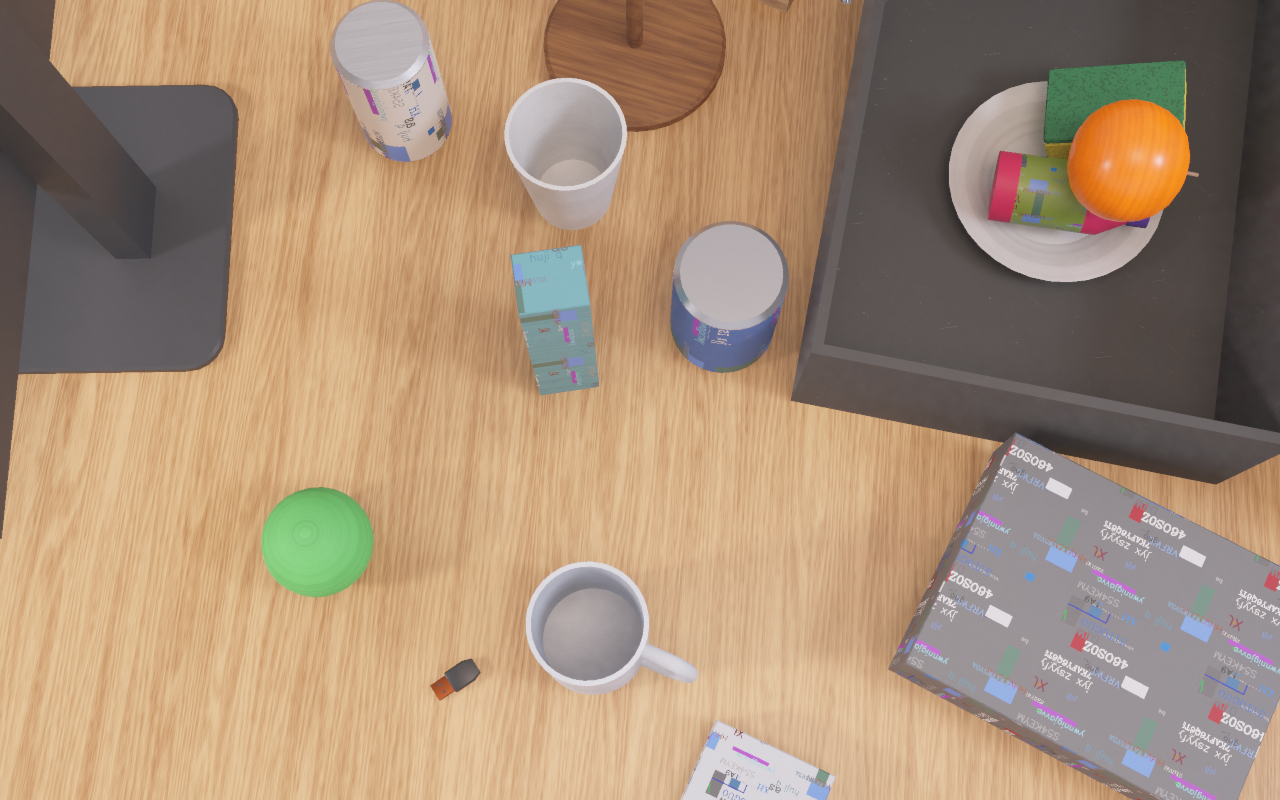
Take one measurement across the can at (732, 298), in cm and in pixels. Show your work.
Physical size: about 7.0 cm
Endpoints: (673, 281), (779, 312)
Apparent size = sqrt((779 - 673)^2 + (312 - 281)^2) = 110 px
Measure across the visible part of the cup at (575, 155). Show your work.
Physical size: about 10.1 cm
Endpoints: (540, 83), (604, 212)
Apparent size = sqrt((604 - 540)^2 + (212 - 83)^2) = 144 px
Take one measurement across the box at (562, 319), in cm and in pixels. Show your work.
Physical size: about 4.2 cm
Endpoints: (521, 325), (591, 315)
Apparent size = sqrt((591 - 521)^2 + (325 - 315)^2) = 71 px
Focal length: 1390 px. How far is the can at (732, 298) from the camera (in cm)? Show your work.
Distance = focal length * physical size / apparent size = 1390 * 7.0 / 110 = 88.5 cm
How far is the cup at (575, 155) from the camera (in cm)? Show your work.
Distance = focal length * physical size / apparent size = 1390 * 10.1 / 144 = 97.5 cm
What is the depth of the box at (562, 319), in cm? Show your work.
Distance = focal length * physical size / apparent size = 1390 * 4.2 / 71 = 82.2 cm
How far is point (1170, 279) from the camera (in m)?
1.003
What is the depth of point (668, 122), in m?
1.028
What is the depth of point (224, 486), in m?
0.968
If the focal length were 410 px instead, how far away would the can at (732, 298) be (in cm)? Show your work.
Distance = focal length * physical size / apparent size = 410 * 7.0 / 110 = 26.1 cm
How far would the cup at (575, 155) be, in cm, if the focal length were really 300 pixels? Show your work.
Distance = focal length * physical size / apparent size = 300 * 10.1 / 144 = 21.0 cm
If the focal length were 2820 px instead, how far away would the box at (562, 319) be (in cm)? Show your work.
Distance = focal length * physical size / apparent size = 2820 * 4.2 / 71 = 166.8 cm
